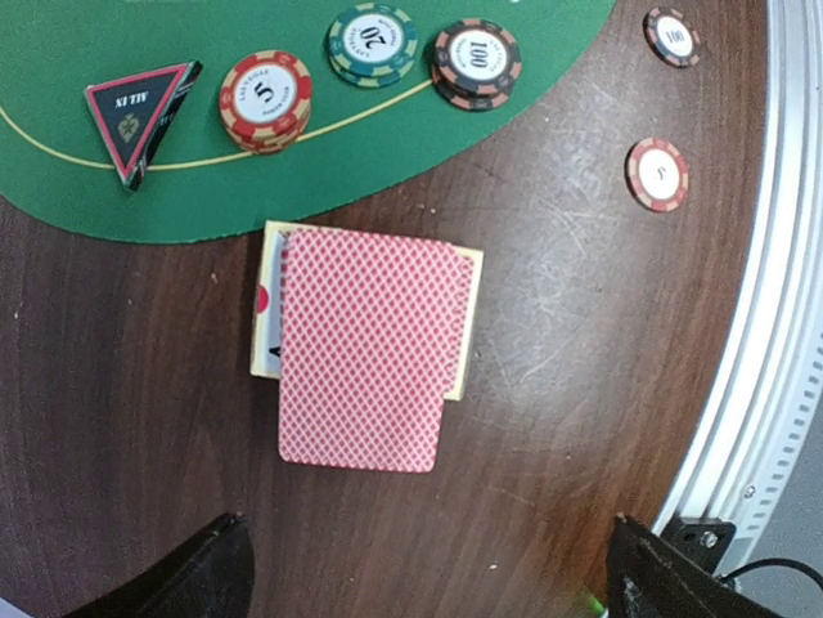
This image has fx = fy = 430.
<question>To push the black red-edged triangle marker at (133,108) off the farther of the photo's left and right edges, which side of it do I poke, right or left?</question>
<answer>left</answer>
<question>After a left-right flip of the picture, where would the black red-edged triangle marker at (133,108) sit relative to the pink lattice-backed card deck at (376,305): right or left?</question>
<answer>right</answer>
